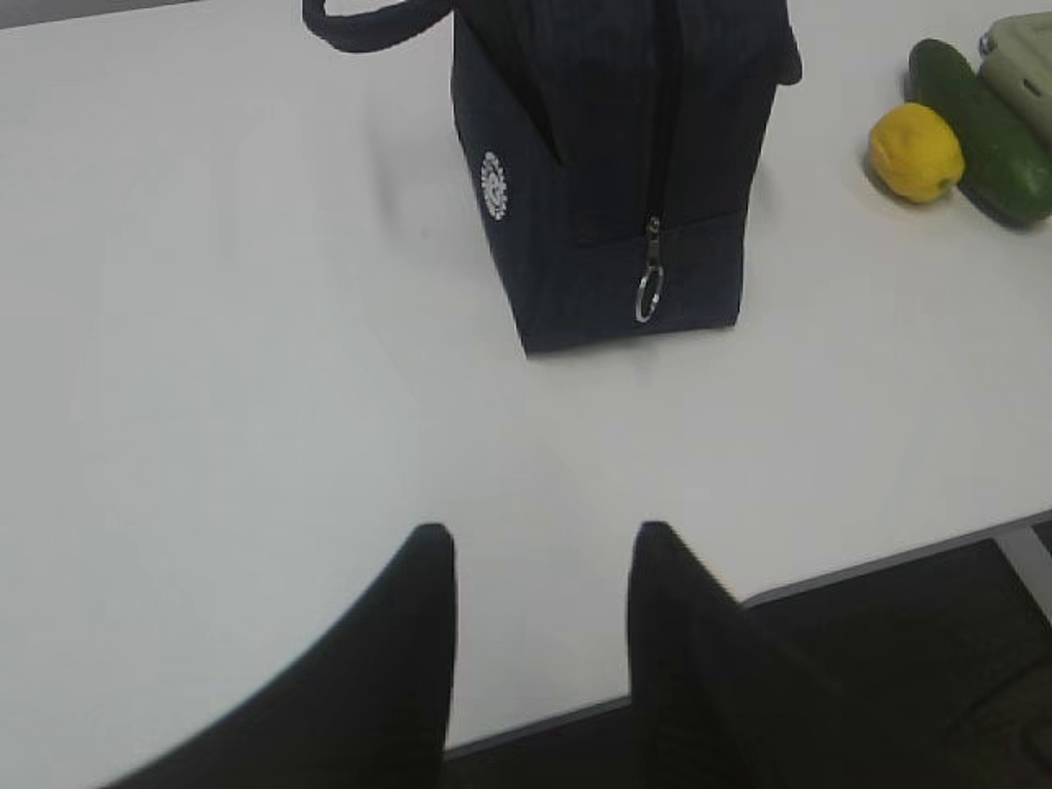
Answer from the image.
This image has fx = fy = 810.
Measured from the camera, the farther of the lemon and the bag is the lemon.
The estimated width of the lemon is 0.06 metres.
